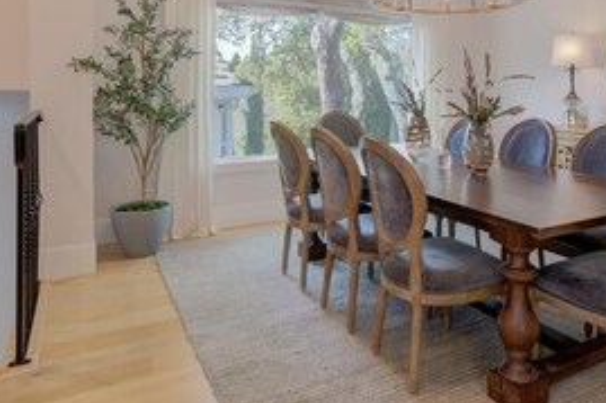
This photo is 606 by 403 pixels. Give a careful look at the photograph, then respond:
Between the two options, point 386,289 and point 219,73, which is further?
point 219,73

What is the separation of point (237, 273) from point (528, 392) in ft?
6.69

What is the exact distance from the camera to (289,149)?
3.17 metres

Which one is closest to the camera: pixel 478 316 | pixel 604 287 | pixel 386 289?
pixel 604 287

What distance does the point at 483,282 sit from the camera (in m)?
2.16

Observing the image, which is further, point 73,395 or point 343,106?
point 343,106

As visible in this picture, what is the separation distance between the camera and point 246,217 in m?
4.82

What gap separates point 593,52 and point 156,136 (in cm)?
366

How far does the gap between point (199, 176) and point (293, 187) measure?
53.1 inches

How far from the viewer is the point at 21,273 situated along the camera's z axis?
2593 millimetres

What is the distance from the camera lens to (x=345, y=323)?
283 cm

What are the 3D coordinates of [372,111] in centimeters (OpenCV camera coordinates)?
(78, -100, 542)

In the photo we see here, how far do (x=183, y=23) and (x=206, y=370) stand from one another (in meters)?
2.72

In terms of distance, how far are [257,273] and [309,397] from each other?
141cm

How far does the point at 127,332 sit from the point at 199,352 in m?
0.47

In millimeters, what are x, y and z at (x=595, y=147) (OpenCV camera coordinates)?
(1676, -311, 2730)

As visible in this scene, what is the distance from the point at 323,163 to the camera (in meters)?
2.80

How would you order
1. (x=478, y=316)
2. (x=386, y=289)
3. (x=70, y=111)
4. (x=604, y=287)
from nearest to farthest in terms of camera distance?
(x=604, y=287)
(x=386, y=289)
(x=478, y=316)
(x=70, y=111)

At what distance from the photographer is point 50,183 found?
11.8 feet

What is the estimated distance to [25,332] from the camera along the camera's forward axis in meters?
2.76

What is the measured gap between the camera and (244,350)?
8.73ft

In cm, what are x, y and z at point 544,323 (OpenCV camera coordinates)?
(128, 61, 270)

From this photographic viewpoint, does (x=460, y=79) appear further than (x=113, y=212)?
Yes
